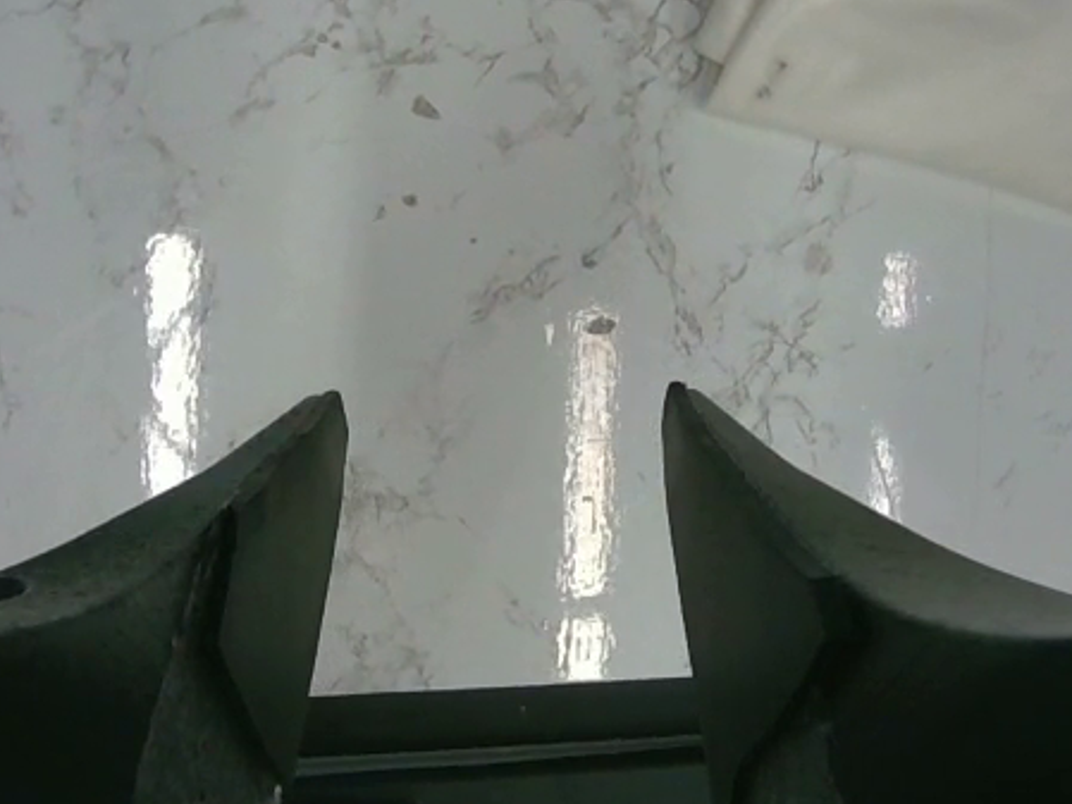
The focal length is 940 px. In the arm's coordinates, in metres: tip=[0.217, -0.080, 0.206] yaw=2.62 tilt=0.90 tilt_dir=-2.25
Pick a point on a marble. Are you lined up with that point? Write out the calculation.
Marble: at (196, 106)
Going straight down, the gripper lands at: (400, 356)
Error right in the image ≈ -0.071 m
Error up in the image ≈ 0.088 m
Image right, in the arm's axes = (cos(yaw), sin(yaw)) = (cos(2.62), sin(2.62)) = (-0.867, 0.498)
Image up, in the arm's axes = (-sin(yaw), cos(yaw)) = (-0.498, -0.867)
Move = error right × image right + error up × image up = -0.071 × (-0.867, 0.498) + 0.088 × (-0.498, -0.867) = (0.018, -0.112) m
Target = tip + move = (0.217, -0.080) + (0.018, -0.112) = (0.235, -0.192) m
Length of the move = √(0.018² + (-0.112)²) = 0.113 m
Lined up (within 0.02 m)? 0.113 ≥ 0.02, so no
